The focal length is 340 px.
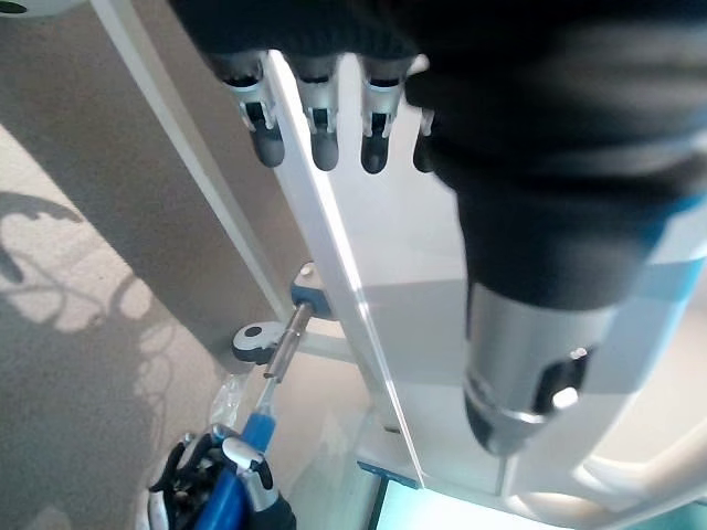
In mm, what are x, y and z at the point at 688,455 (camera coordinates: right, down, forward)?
(256, 135, 265)

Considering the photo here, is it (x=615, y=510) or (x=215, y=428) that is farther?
(x=615, y=510)

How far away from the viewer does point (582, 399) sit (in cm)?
25.5

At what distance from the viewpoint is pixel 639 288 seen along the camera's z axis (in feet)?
0.597

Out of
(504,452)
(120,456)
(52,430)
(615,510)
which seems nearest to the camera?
(504,452)

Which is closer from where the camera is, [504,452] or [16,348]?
[504,452]

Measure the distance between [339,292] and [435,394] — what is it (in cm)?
14.1

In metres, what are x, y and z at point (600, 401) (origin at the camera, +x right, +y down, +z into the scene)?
(0.174, 0.087, 0.250)

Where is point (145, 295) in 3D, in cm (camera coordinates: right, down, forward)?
(-35.8, 2.2, 57.7)

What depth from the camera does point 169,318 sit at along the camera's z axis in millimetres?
621

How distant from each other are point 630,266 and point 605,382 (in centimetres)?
22.3

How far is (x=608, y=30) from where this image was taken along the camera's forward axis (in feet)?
0.132

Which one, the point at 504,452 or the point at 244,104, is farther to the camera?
the point at 244,104

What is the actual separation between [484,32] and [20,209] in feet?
1.926

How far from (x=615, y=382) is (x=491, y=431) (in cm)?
18.6

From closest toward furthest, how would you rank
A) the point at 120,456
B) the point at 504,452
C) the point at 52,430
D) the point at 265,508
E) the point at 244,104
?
1. the point at 504,452
2. the point at 244,104
3. the point at 265,508
4. the point at 52,430
5. the point at 120,456

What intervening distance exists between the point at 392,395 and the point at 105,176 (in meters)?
0.503

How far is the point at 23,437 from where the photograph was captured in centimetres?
47.7

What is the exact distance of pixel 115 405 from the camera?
572 mm

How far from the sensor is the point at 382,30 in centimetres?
6.1

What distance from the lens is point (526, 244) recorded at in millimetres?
60

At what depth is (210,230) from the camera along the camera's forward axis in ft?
2.153
